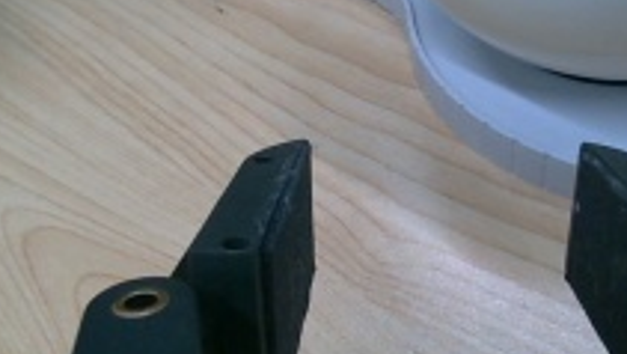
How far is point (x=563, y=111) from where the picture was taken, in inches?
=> I'd say 6.9 in.
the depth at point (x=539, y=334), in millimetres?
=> Close to 151 mm.
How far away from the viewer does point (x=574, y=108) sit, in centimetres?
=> Point (x=574, y=108) sits about 17.4 cm away.
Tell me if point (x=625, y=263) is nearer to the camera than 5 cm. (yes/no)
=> No.
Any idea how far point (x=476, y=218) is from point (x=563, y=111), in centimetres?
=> Around 3.9 cm, point to point.
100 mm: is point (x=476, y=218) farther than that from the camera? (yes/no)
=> Yes.
